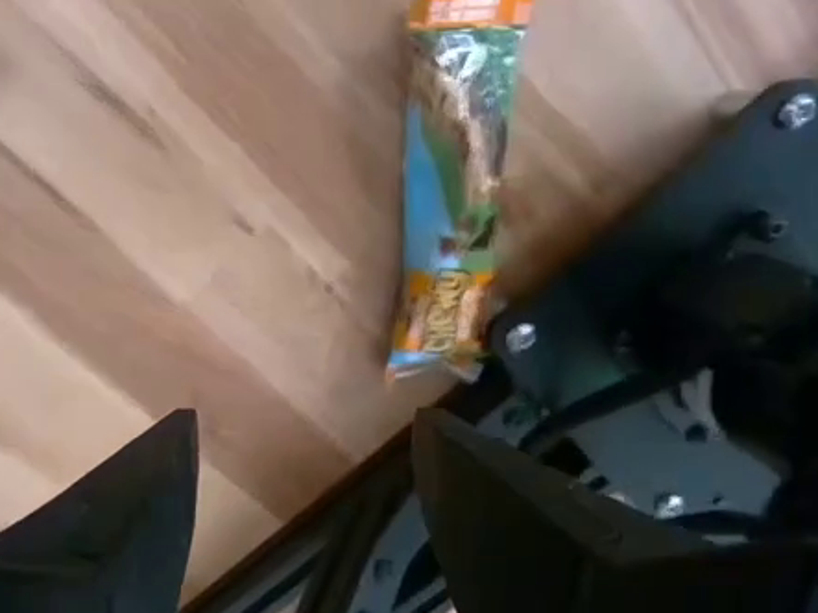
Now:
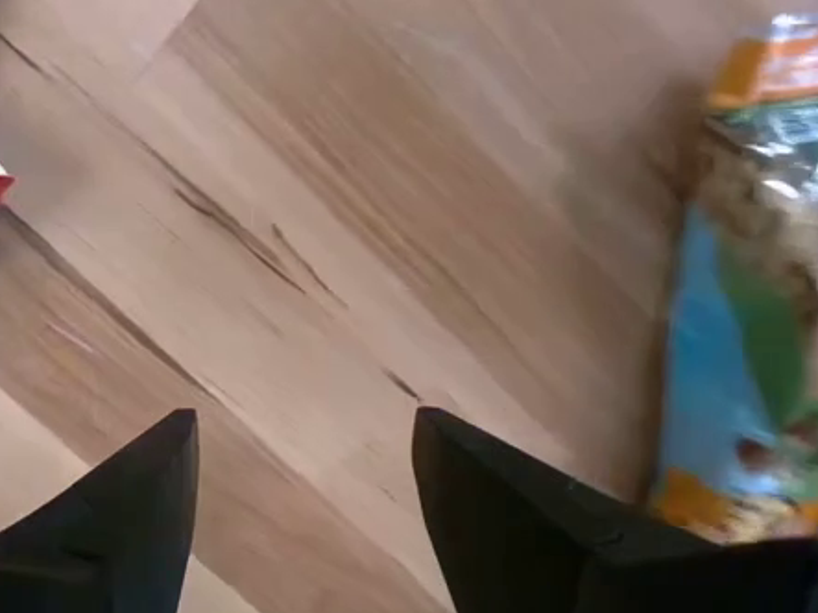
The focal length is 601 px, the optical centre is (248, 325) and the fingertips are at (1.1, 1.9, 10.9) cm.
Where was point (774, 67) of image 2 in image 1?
[439, 7]
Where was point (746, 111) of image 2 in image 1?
[429, 33]
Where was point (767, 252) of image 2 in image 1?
[442, 117]
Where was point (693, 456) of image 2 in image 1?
[418, 257]
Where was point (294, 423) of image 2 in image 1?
[168, 256]
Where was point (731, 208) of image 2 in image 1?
[424, 92]
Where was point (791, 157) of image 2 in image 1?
[453, 61]
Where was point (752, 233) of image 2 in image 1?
[434, 107]
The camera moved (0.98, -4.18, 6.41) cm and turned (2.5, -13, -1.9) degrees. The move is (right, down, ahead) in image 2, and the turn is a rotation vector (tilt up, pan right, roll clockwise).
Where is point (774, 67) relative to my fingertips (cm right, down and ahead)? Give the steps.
In image 1: (439, 7)
Lens distortion: small
Without the rotation = (439, 7) rotated by (-2.5, 13, 1.9) degrees = (609, 17)
Parallax in x = 609 - 774 = -165 px
Pixels from centre = 609 - 248 = 361 px
Depth = (focal length × move right - pixels from centre × move ahead) / parallax = (601 × 0.98 - 361 × 6.41) / (-165) = (588.98 - 2314.01) / (-165) = -1725.03 / (-165) = 10.5 cm
Right of the camera = (x - centre x) × depth / focal length = (774 - 248) × 10.5 / 601 = 9.2 cm
Down from the camera = (y - centre y) × depth / focal length = (67 - 325) × 10.5 / 601 = -4.5 cm
Offset = (right, down, depth) - fingertips = (9.2, -4.5, 10.5) - (1.1, 1.9, 10.9) = (8.1, -6.4, -0.4) cm
Would the fingertips close on that exact spot? no
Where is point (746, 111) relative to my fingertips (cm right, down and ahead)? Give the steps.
In image 1: (429, 33)
Lens distortion: small
Without the rotation = (429, 33) rotated by (-2.5, 13, 1.9) degrees = (596, 46)
Parallax in x = 596 - 746 = -150 px
Pixels from centre = 596 - 248 = 348 px
Depth = (focal length × move right - pixels from centre × move ahead) / parallax = (601 × 0.98 - 348 × 6.41) / (-150) = (588.98 - 2230.68) / (-150) = -1641.7 / (-150) = 10.9 cm
Right of the camera ≈ 9.2 cm
Down from the camera ≈ -3.9 cm
Offset = (right, down, depth) - fingertips = (9.2, -3.9, 10.9) - (1.1, 1.9, 10.9) = (8.1, -5.8, 0.0) cm
Would the fingertips close on that exact spot? no
